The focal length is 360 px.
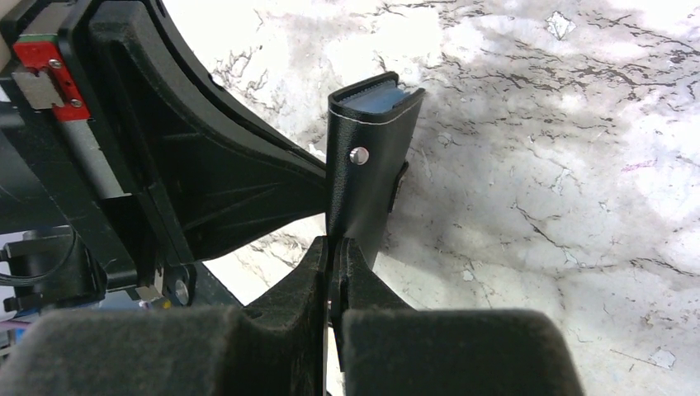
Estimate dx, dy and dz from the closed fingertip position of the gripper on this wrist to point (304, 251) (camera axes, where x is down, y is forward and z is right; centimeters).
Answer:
(2.1, 12.6, -3.0)

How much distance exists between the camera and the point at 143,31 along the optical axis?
0.10 metres

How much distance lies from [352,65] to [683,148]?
0.541 ft

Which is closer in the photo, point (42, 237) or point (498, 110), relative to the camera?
point (498, 110)

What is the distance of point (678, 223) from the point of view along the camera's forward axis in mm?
132

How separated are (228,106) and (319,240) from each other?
64 millimetres

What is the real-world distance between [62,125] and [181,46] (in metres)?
0.06

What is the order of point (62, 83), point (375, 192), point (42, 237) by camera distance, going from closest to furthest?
point (62, 83) < point (375, 192) < point (42, 237)

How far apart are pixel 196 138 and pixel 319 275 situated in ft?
0.21

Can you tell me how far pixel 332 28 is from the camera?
227 mm

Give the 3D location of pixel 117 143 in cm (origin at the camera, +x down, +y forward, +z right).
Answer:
(-1.6, 9.8, -6.5)

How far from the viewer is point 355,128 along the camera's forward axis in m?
0.13

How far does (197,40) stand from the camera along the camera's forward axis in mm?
333

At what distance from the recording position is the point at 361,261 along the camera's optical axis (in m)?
0.11

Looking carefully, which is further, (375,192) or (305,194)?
(305,194)

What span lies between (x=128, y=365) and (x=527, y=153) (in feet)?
0.56

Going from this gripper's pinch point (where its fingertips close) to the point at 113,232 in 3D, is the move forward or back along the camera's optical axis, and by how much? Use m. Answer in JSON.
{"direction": "back", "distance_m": 0.034}

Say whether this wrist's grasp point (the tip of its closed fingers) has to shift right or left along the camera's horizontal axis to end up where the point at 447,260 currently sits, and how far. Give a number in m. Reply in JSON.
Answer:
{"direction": "right", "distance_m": 0.059}

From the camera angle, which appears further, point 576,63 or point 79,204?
point 576,63

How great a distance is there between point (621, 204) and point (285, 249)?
0.22 m

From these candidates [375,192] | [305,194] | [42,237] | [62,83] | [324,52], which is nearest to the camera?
[62,83]

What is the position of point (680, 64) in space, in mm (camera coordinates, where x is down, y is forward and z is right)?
(-48, 126, 117)

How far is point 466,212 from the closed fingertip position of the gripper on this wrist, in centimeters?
7.6

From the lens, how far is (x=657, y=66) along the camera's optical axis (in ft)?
0.43

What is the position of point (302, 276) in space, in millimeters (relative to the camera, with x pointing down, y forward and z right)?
(21, 98, -14)

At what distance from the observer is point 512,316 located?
1.30 inches

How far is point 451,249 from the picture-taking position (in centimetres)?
19.4
